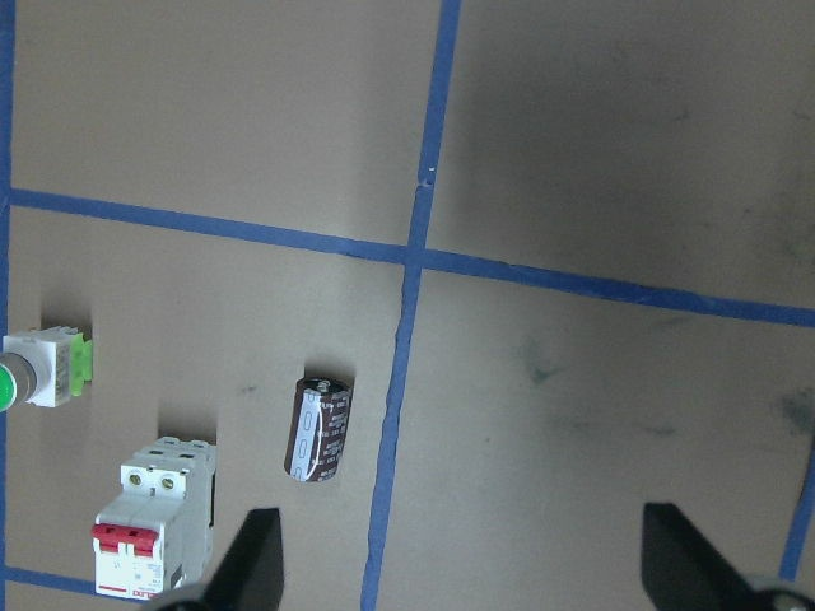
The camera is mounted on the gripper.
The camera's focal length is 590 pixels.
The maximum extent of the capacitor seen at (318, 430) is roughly 57 mm.
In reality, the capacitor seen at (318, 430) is 30 mm wide.
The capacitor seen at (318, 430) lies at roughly 314 mm from the camera.
